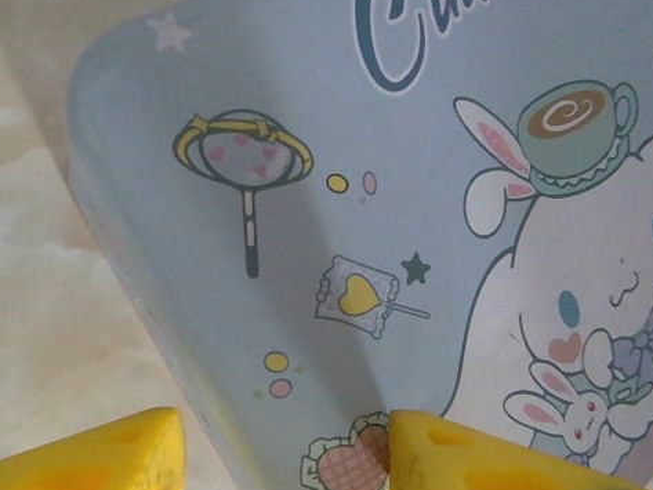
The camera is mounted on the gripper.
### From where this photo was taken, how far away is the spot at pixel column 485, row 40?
105 millimetres

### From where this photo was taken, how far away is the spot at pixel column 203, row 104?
79 millimetres

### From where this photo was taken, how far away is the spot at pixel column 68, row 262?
138 millimetres

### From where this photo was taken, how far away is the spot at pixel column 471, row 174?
103 millimetres

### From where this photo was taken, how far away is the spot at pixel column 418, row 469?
74 millimetres

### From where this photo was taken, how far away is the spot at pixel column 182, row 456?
93 millimetres

